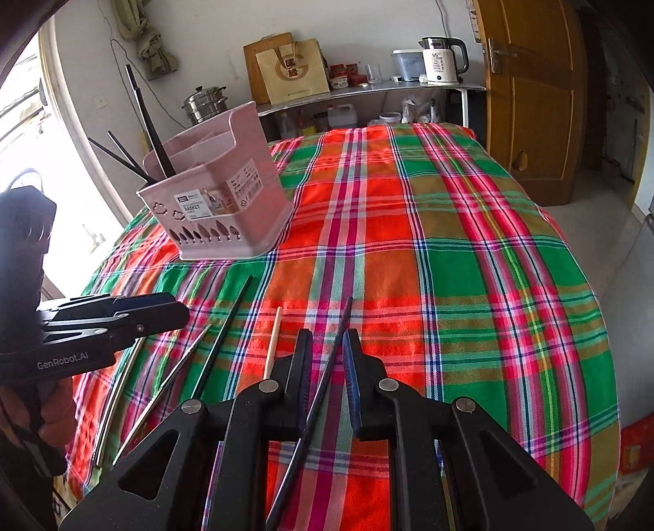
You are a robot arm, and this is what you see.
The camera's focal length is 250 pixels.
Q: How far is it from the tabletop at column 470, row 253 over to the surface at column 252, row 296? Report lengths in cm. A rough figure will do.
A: 19
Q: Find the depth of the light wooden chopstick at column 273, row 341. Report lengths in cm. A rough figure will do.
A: 17
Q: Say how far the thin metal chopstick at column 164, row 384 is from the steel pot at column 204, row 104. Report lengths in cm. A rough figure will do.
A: 145
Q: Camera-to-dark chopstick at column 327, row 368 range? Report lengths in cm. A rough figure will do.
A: 16
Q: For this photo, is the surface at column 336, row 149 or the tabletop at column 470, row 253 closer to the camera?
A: tabletop at column 470, row 253
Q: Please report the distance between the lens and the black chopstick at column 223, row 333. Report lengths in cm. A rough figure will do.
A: 19
